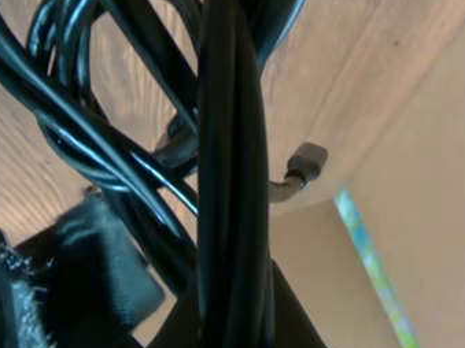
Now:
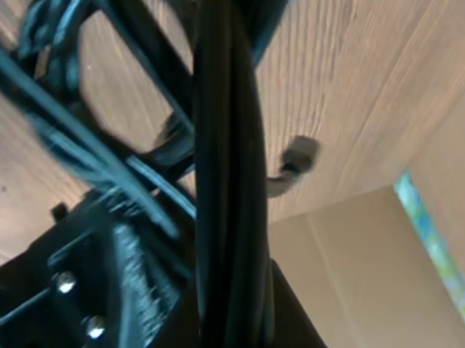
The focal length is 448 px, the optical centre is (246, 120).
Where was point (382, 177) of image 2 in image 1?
[323, 191]
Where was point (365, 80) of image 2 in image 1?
[302, 104]
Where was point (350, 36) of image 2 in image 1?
[287, 65]
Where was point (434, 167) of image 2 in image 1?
[369, 184]
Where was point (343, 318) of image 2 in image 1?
hidden
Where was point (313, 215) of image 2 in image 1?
hidden
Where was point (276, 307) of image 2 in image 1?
on the gripper
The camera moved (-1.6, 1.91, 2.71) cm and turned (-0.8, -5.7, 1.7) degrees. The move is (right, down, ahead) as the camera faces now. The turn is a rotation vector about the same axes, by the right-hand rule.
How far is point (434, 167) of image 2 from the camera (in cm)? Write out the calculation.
In image 1: (369, 184)
Lens distortion: small
Without the rotation = (369, 184) rotated by (0.8, 5.7, -1.7) degrees = (420, 175)
Parallax in x = 420 - 434 = -14 px
Pixels from centre = 420 - 246 = 174 px
Depth = (focal length * move right - pixels from centre * move ahead) / parallax = (448 * (-1.6) - 174 * 2.71) / (-14) = (-716.8 - 471.54) / (-14) = -1188.34 / (-14) = 84.9 cm
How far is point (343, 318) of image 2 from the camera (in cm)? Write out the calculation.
In image 1: hidden, so can't triangulate
Estimated depth ≈ 87.6 cm
